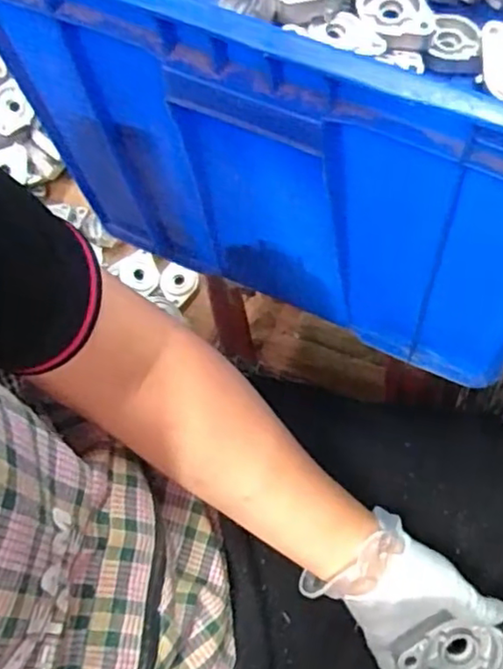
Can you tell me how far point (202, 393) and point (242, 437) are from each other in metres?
0.040

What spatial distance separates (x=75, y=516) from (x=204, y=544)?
142mm

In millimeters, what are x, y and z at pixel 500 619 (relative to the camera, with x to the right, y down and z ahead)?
(194, 222, 461)

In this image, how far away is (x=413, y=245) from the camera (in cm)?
42.5

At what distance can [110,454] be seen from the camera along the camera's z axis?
0.420 m

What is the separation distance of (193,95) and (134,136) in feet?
0.368

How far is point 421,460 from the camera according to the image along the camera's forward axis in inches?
19.26

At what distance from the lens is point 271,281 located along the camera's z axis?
0.563 meters

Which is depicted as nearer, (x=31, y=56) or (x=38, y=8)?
(x=38, y=8)

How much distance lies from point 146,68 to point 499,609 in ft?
1.481

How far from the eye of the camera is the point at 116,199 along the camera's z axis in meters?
0.569

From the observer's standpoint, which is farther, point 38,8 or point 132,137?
point 132,137

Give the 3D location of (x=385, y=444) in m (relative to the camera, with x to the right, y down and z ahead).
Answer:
(0.108, 0.089, 0.496)

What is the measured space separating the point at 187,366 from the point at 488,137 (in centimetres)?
20.8

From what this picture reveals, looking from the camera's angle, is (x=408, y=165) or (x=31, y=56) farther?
(x=31, y=56)

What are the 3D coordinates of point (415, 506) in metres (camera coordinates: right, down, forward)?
(0.128, 0.134, 0.472)

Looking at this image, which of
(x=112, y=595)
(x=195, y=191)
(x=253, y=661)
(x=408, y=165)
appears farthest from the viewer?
(x=195, y=191)

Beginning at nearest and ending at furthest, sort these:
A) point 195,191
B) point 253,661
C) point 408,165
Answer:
1. point 408,165
2. point 253,661
3. point 195,191

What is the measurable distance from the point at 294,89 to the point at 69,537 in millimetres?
255

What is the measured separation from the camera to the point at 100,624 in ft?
1.222

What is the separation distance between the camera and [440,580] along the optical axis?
442 mm

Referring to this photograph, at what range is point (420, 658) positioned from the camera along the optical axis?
1.525ft

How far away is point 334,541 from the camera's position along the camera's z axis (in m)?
0.423
